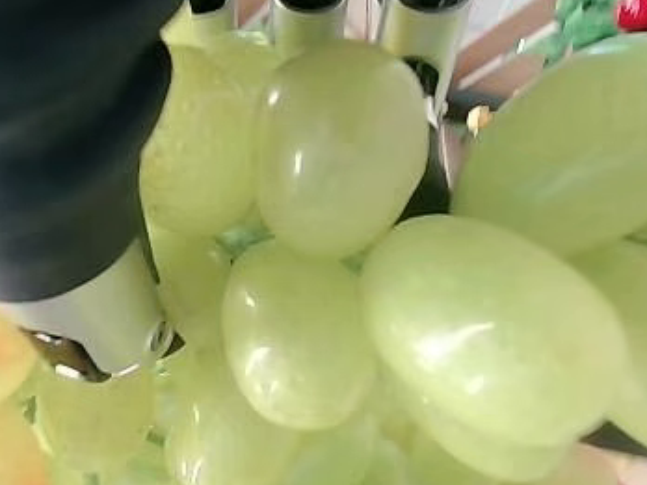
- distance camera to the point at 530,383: 7.6 cm
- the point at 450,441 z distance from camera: 9.7 cm
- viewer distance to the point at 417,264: 8.5 cm
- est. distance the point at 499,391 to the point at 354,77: 4.6 cm
